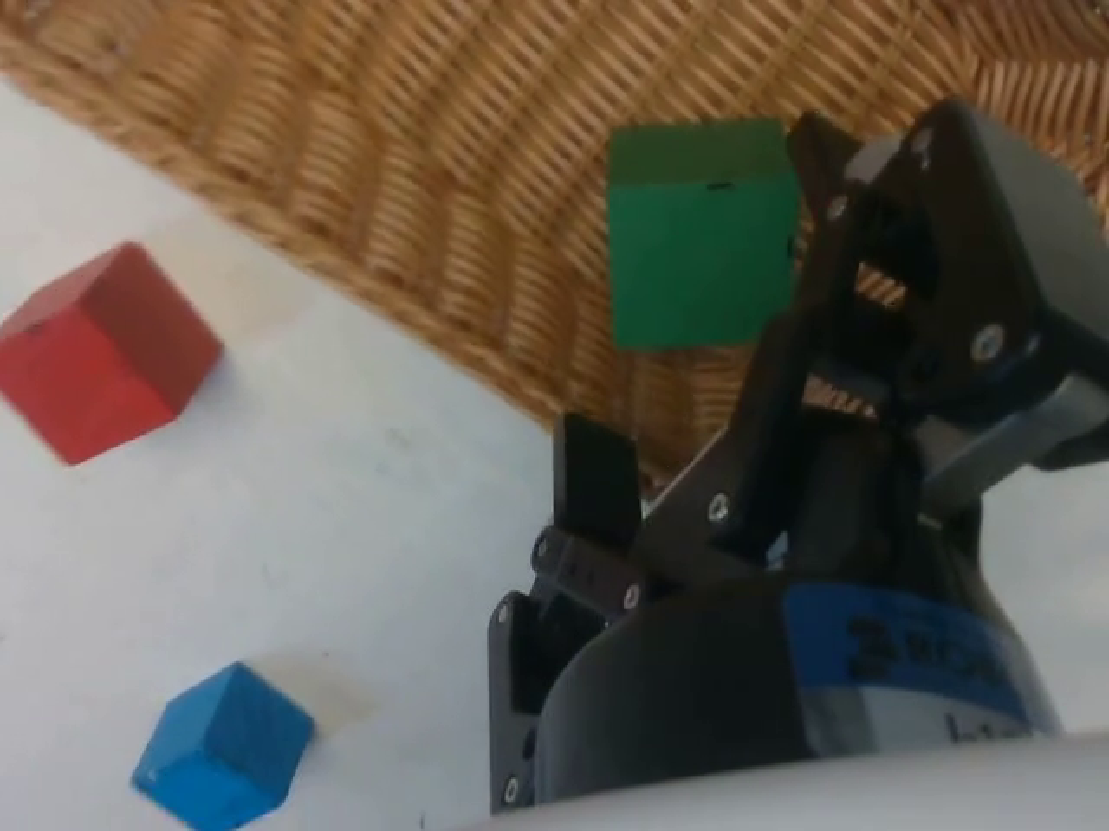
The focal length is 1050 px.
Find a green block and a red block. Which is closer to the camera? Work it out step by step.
Green block: at (702, 194), depth: about 27.4 cm
Red block: at (106, 350), depth: about 33.7 cm
Comparison: 27.4 < 33.7
Closer to the camera: green block
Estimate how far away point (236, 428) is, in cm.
41.2
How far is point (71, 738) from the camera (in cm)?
52.9
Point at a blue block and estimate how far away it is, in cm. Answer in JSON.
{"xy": [217, 766], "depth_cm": 45.2}
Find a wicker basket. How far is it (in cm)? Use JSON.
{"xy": [409, 146], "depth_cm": 32.7}
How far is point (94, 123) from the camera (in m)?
0.277
